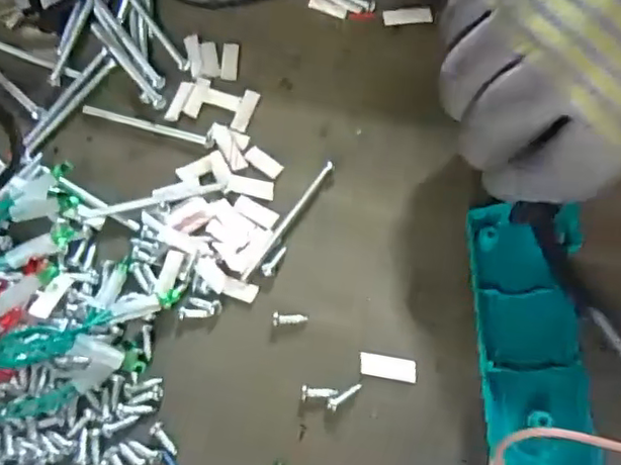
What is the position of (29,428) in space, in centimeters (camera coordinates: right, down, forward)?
(-10.0, 7.0, 22.5)

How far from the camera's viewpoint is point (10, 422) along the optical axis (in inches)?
8.84

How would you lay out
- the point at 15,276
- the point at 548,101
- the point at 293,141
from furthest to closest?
the point at 293,141, the point at 15,276, the point at 548,101

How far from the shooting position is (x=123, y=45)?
288mm

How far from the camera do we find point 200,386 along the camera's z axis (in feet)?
0.770

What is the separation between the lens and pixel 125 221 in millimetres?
258

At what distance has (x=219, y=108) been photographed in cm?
28.2

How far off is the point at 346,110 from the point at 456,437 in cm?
14.3

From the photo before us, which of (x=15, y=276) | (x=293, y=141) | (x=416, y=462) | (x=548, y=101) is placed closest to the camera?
(x=548, y=101)

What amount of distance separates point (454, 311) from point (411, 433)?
0.155 feet

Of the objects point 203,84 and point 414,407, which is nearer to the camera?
point 414,407

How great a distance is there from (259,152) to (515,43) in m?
0.114

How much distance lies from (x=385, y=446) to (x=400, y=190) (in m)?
0.102

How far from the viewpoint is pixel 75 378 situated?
0.762 feet

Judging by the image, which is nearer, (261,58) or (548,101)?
(548,101)

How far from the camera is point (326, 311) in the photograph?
0.792 ft

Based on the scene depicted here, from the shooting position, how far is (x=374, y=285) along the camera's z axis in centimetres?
24.3

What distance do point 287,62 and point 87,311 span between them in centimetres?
14.0

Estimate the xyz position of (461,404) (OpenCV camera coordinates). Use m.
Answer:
(0.054, 0.062, 0.226)

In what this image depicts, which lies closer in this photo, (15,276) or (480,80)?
(480,80)

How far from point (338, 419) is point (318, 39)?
0.171 m

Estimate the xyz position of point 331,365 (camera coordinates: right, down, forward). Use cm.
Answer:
(0.8, 4.9, 23.4)

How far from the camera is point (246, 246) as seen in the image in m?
0.253
